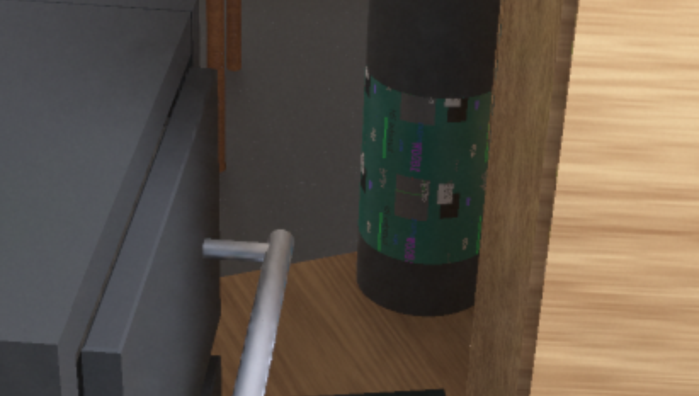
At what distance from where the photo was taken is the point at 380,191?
0.952 metres

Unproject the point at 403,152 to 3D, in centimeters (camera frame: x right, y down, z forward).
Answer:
(3.3, -2.8, 92.7)

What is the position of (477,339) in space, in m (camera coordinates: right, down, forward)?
(0.059, 0.066, 0.715)

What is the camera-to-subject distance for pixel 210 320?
2.152ft

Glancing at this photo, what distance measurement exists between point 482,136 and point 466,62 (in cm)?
5.4

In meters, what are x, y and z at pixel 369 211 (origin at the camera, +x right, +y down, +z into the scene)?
(0.013, 0.009, 0.968)

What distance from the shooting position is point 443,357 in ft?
3.099

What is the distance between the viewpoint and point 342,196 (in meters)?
2.476

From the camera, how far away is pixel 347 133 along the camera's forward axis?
2.662 meters

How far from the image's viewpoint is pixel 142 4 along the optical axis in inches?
24.86

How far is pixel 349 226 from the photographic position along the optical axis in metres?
2.396

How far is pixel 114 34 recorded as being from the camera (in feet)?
1.989

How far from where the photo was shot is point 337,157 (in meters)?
2.587
